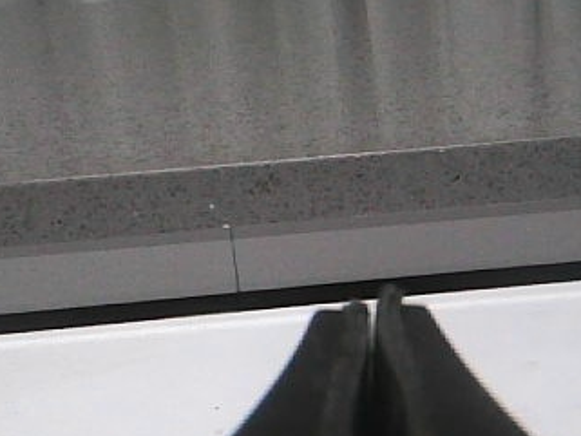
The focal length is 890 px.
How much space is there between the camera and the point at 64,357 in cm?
53.2

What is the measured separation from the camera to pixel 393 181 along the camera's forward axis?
1.685 feet

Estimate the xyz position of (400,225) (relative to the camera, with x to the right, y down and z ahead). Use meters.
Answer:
(0.067, 0.005, 0.536)

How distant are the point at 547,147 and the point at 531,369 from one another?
0.417ft

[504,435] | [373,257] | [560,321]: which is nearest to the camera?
[504,435]

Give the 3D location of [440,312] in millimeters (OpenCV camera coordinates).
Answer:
(90, 56, 528)

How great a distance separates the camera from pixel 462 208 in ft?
1.712

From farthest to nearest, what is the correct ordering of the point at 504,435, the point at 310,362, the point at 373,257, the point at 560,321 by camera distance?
1. the point at 373,257
2. the point at 560,321
3. the point at 310,362
4. the point at 504,435

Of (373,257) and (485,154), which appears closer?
(485,154)

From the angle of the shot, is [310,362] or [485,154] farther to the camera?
[485,154]

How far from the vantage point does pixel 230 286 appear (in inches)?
22.14

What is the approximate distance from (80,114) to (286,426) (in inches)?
23.00

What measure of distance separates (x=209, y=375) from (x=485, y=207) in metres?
0.186

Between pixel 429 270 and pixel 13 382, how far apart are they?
248 millimetres

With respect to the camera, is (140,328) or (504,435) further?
(140,328)

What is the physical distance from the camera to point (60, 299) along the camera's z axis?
56.5cm

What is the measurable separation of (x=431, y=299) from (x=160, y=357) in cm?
16.4

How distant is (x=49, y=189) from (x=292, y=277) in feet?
0.499

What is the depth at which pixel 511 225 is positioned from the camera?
532 mm

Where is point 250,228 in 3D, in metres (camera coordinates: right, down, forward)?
(-0.024, 0.006, 0.539)

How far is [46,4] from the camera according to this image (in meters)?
1.133

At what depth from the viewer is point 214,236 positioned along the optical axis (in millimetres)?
541

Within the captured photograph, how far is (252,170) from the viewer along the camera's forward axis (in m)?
0.514
